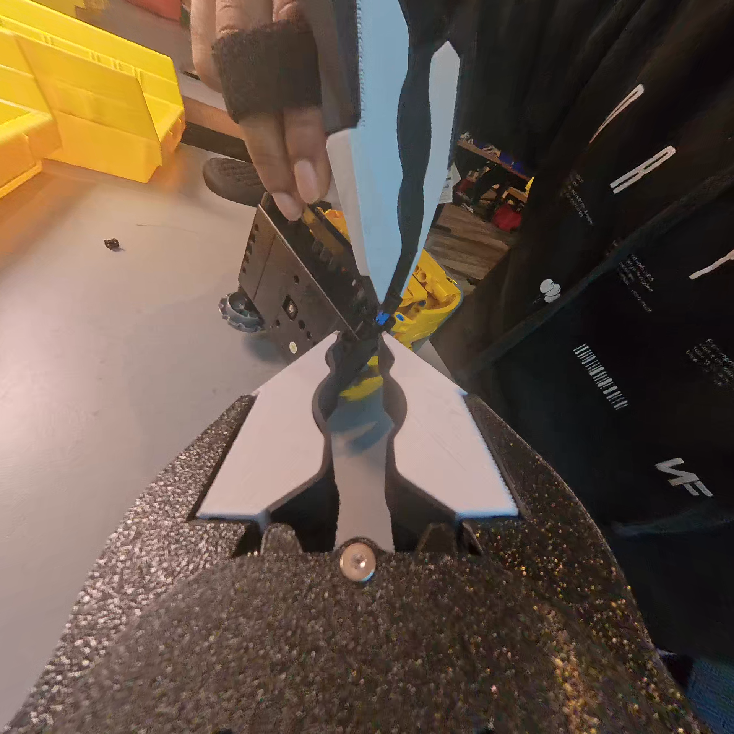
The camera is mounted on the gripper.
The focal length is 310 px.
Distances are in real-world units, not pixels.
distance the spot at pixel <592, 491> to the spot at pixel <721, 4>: 294 millimetres
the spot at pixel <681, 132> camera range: 182 millimetres
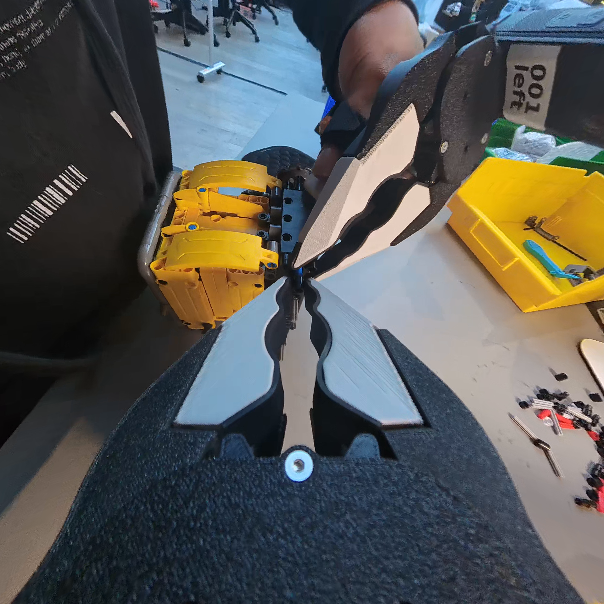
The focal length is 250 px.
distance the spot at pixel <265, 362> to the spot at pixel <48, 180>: 161 millimetres
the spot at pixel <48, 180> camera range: 136 millimetres
